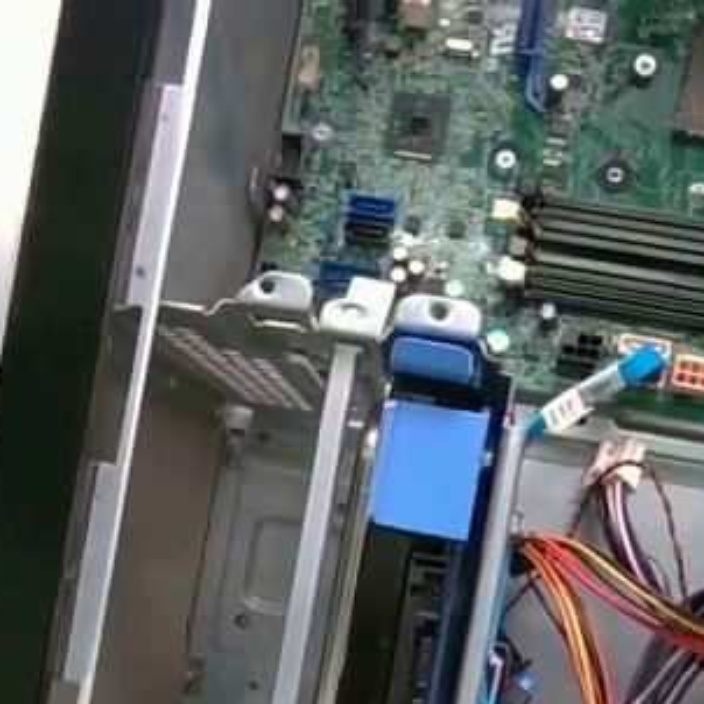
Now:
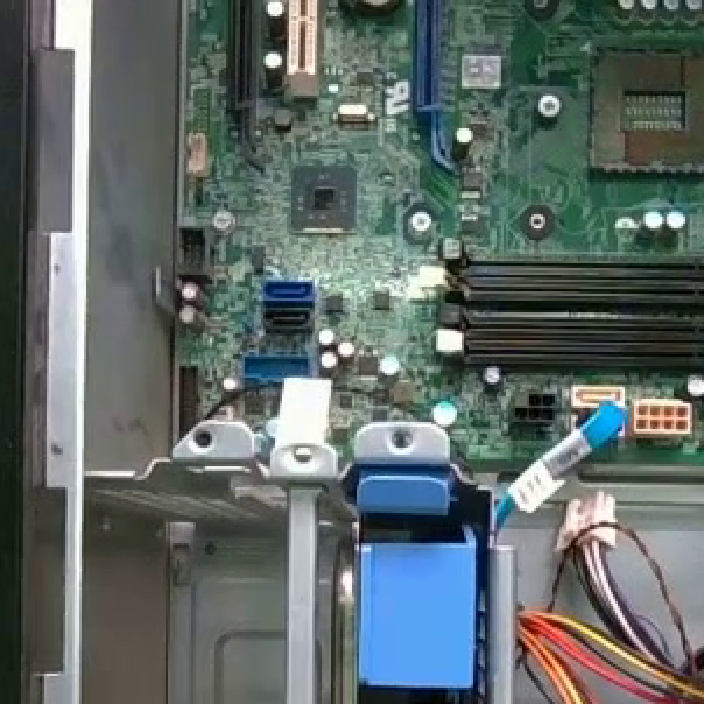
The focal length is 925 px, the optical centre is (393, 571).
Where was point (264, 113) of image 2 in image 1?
[377, 37]
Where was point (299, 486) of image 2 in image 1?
[343, 342]
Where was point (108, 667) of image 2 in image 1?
[153, 511]
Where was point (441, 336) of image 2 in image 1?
[506, 266]
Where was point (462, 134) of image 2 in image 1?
[558, 81]
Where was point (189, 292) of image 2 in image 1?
[281, 193]
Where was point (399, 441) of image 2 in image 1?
[437, 314]
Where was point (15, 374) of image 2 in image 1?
[115, 199]
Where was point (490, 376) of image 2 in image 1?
[546, 312]
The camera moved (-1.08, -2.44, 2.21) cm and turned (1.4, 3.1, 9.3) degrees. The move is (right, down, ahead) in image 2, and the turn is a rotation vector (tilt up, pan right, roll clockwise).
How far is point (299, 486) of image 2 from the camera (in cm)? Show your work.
Same point in image 1: (343, 342)
Lens distortion: small
Corrected for the turn = (343, 342) rotated by (-1.4, -3.1, -9.3) degrees = (259, 380)
Shift in y = 380 − 486 = -106 px
Pixels from centre = 380 − 571 = -191 px
Depth = (focal length × move down − pixels from centre × move ahead) / shift = (925 × (-2.44) − (-191) × 2.21) / (-106) = (-2257 − (-422.11)) / (-106) = -1834.89 / (-106) = 17.3 cm
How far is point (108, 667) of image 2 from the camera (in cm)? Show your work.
Same point in image 1: (153, 511)
Lens distortion: small
Corrected for the turn = (153, 511) rotated by (-1.4, -3.1, -9.3) degrees = (94, 577)
Shift in y = 577 − 667 = -90 px
Pixels from centre = 577 − 571 = 6 px
Depth = (focal length × move down − pixels from centre × move ahead) / shift = (925 × (-2.44) − 6 × 2.21) / (-90) = (-2257 − 13.26) / (-90) = -2270.26 / (-90) = 25.2 cm
